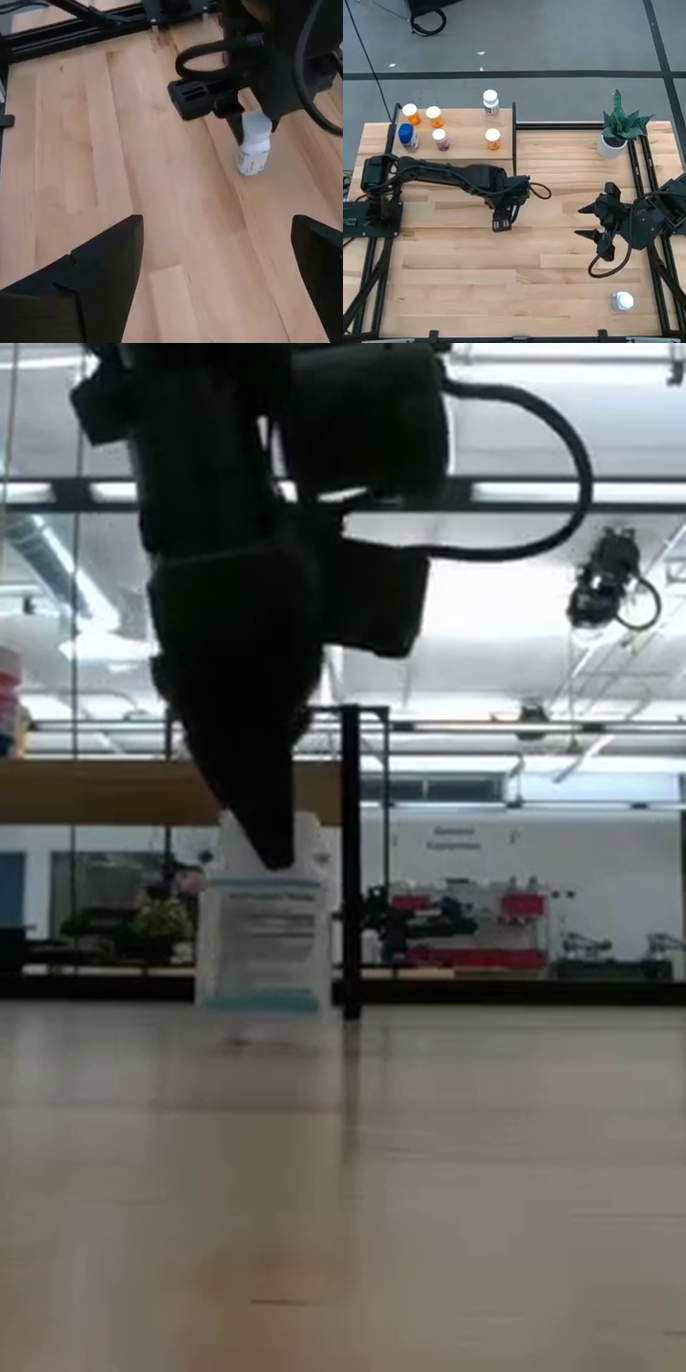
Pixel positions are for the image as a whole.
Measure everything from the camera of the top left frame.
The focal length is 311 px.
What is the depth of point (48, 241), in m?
0.415
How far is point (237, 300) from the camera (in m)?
0.356
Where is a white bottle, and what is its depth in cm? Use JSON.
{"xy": [253, 152], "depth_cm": 39.2}
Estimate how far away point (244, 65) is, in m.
0.270
